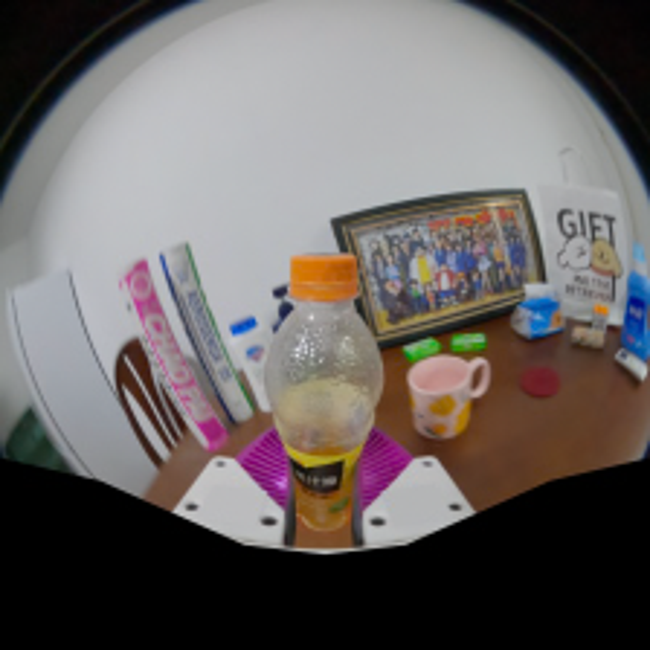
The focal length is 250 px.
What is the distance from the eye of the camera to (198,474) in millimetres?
366

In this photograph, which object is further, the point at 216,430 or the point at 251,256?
the point at 251,256

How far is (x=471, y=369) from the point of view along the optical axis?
333 millimetres

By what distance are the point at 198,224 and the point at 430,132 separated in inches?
29.98

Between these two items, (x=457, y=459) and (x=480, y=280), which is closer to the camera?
(x=457, y=459)

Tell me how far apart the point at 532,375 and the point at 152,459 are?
4.170 feet

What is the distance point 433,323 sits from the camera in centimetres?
61.8

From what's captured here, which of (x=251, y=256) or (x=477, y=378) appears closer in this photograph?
(x=477, y=378)

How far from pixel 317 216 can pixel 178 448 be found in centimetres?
68.2

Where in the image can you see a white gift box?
(587,256)

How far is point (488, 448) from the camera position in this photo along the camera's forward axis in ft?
0.88

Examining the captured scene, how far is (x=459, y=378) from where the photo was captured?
340mm

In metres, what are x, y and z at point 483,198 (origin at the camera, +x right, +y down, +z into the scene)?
(0.428, -0.341, 0.529)

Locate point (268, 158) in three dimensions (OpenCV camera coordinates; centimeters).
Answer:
(-16.7, -47.4, 60.0)

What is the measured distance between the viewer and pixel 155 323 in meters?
0.36

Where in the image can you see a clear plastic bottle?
(323, 378)

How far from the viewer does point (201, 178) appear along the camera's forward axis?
61.8 cm

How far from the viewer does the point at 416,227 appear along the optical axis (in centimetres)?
58.5

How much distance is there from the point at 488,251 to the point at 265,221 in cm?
62.6

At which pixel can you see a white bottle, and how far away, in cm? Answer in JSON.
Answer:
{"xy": [248, 349], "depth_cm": 48.5}

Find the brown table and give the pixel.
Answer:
(538, 422)
